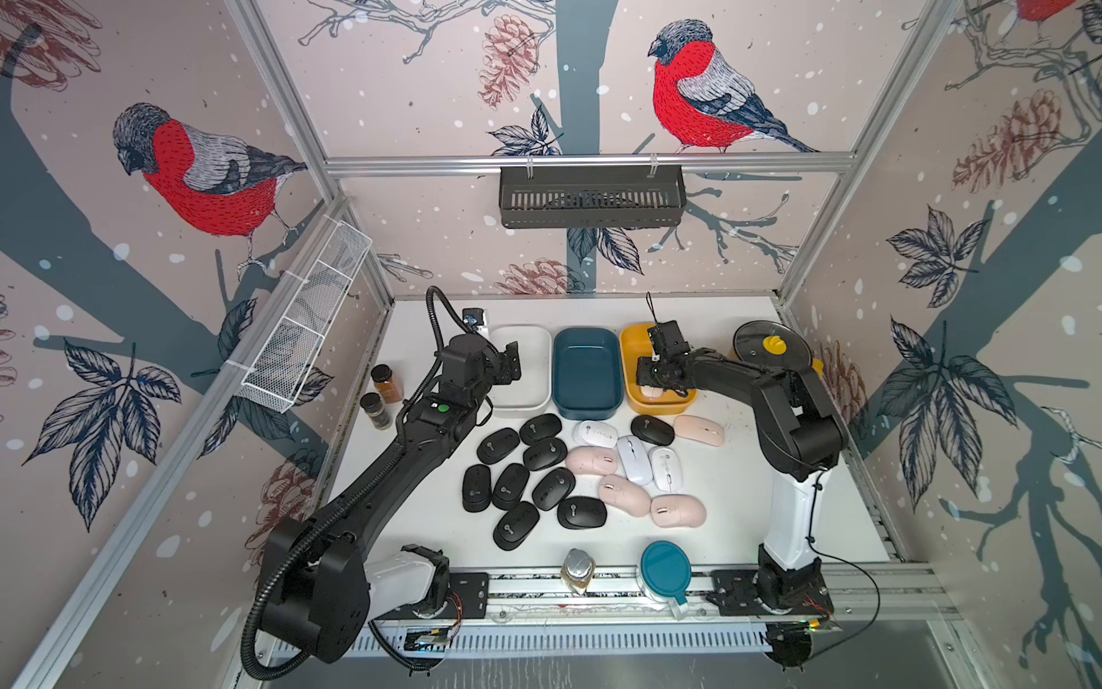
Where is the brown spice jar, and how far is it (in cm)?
(389, 387), 96.7 cm
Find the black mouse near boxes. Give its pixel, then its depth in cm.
(645, 428), 92.8 cm
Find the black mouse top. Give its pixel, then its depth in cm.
(540, 428), 94.0 cm
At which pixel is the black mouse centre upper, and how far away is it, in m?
(546, 453), 0.896 m
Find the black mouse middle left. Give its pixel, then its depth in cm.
(512, 479), 87.0 cm
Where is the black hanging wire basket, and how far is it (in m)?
(574, 197), 1.066 m
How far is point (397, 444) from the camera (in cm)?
53.6
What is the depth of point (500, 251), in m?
1.18
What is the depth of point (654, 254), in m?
1.18
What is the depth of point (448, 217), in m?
1.09
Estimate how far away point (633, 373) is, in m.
0.98
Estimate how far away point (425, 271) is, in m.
1.21
